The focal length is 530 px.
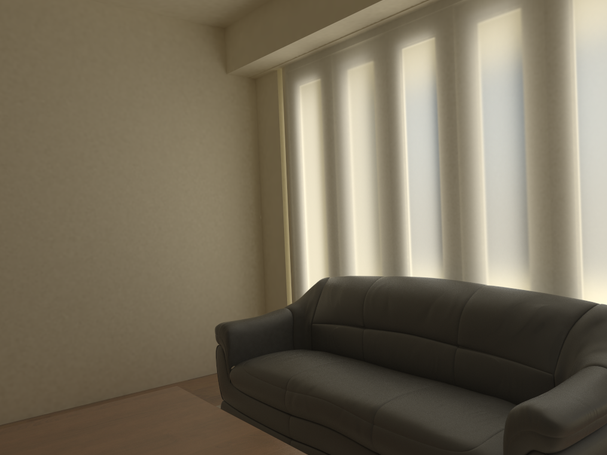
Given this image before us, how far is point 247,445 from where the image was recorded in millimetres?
1952

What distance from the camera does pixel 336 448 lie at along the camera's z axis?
8.39 ft

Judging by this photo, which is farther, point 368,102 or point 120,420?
point 368,102

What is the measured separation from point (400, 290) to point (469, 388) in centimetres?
68

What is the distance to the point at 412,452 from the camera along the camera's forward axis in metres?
2.15

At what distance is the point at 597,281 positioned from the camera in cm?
256

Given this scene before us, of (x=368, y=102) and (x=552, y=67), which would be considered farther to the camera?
(x=368, y=102)

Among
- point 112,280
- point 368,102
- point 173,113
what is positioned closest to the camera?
point 368,102

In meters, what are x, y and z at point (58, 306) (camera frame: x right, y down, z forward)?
(-1.76, 0.57, 3.80)

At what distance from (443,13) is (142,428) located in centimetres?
278

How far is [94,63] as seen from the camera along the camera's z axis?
3.98 m

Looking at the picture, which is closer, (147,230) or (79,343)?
(79,343)

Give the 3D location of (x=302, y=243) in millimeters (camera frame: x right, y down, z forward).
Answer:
(-10, 134, 4385)

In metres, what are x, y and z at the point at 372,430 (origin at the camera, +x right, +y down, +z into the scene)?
(0.31, 0.90, 2.34)

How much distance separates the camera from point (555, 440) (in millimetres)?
1717

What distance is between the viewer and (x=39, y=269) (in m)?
3.73

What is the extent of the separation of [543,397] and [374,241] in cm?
196

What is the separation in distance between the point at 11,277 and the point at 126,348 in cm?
99

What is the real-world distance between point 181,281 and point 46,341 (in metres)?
1.09

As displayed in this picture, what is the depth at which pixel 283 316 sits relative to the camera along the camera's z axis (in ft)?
12.0

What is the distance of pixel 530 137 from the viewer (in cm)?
280

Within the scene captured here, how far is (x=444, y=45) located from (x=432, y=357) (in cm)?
183

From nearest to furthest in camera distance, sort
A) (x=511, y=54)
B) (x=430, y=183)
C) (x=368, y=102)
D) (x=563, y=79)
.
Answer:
(x=563, y=79), (x=511, y=54), (x=430, y=183), (x=368, y=102)
